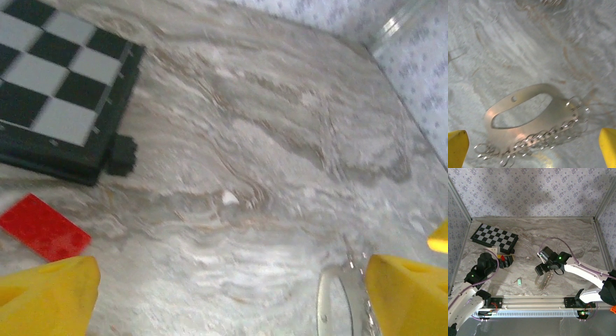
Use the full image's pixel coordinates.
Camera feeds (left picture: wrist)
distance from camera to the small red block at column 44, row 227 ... 21.6 centimetres
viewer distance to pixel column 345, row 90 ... 59.9 centimetres
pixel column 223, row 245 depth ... 29.9 centimetres
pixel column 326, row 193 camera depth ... 41.1 centimetres
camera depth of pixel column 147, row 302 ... 24.2 centimetres
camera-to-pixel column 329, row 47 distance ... 67.2 centimetres
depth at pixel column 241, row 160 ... 37.0 centimetres
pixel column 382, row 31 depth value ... 78.9 centimetres
